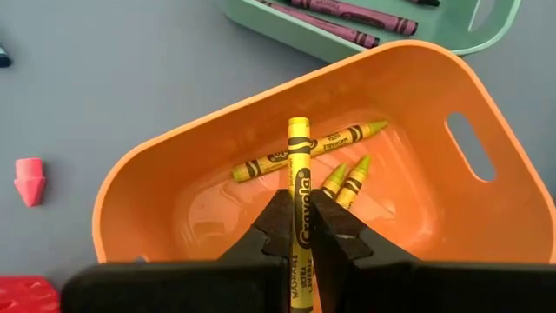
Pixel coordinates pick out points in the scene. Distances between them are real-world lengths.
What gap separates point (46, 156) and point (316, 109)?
0.505 ft

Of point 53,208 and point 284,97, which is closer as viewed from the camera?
point 284,97

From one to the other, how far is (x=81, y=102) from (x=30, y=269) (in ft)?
0.312

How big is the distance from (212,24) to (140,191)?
11.6cm

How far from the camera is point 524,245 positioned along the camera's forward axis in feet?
0.366

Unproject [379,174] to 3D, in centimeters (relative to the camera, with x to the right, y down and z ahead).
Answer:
(6.0, 1.1, 16.2)

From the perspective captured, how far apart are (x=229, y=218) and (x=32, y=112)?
0.132 meters

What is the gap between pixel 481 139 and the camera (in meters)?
0.119

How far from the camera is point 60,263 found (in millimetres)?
150

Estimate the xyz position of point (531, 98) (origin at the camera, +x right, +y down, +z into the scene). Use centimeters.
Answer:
(16.2, -3.6, 17.6)

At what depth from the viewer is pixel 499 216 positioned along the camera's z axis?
4.78 inches

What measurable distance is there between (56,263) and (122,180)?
0.090 meters

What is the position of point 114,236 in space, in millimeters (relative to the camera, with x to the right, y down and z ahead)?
(-58, 29, 102)

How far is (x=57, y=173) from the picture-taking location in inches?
6.23

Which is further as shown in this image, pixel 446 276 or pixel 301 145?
pixel 301 145

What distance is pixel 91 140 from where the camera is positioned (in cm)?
16.2

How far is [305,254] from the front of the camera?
8.9 centimetres

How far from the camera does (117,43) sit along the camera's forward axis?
17.4 centimetres

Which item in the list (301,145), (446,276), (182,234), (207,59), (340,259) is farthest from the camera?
(207,59)

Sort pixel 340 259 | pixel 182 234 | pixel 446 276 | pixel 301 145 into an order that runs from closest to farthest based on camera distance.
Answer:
pixel 446 276 < pixel 340 259 < pixel 301 145 < pixel 182 234

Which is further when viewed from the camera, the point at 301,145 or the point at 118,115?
the point at 118,115

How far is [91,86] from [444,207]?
8.37 inches

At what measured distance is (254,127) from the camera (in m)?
0.129
